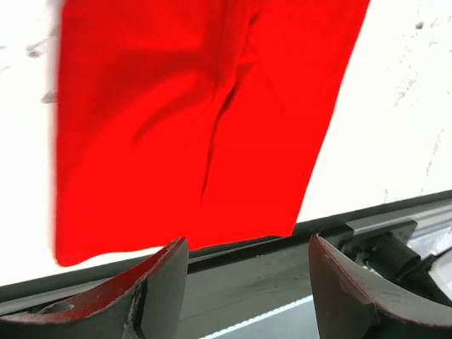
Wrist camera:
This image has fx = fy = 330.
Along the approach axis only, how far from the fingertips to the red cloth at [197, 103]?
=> 5.2 in
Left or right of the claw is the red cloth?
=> Left
